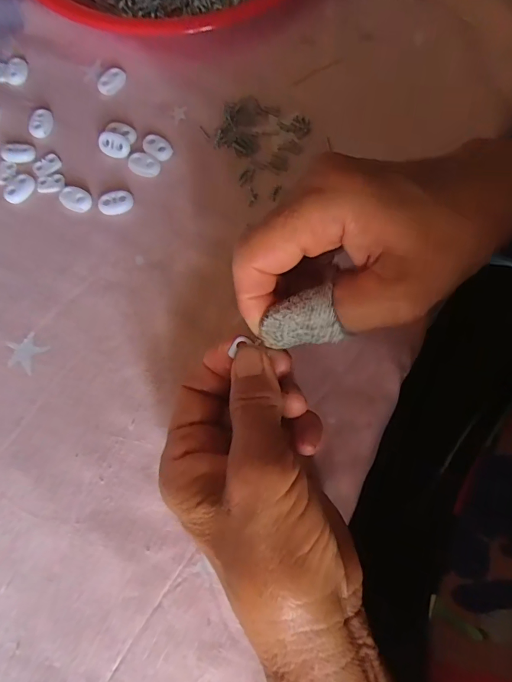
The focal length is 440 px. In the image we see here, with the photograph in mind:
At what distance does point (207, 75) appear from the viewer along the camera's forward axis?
12.46 inches

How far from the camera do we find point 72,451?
0.237 metres

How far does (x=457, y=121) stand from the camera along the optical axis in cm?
31.5

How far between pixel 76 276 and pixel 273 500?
194 mm

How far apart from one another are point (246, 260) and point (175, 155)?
0.158 meters

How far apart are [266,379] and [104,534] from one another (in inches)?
4.74

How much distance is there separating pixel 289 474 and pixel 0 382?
186 mm

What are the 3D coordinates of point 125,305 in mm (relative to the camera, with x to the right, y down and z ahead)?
(-80, -22, 267)

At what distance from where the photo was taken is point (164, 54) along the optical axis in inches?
12.51

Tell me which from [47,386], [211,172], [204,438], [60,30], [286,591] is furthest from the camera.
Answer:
[60,30]

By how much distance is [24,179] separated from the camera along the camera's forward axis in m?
0.292

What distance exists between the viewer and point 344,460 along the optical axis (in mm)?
230

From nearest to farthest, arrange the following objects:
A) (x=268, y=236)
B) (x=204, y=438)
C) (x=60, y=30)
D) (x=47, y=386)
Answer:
1. (x=268, y=236)
2. (x=204, y=438)
3. (x=47, y=386)
4. (x=60, y=30)

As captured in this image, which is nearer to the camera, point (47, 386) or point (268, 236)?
point (268, 236)

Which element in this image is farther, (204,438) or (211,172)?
(211,172)

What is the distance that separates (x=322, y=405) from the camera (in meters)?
0.243

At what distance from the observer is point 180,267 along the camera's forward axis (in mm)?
272

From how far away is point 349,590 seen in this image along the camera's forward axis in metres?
0.169

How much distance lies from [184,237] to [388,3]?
9.79 inches

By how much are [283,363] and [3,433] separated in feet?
0.535

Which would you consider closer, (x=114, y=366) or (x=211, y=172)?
(x=114, y=366)

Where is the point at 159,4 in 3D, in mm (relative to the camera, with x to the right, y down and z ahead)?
(-75, -262, 339)

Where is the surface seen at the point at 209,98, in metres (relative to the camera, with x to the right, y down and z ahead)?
(-0.033, -0.173, 0.312)
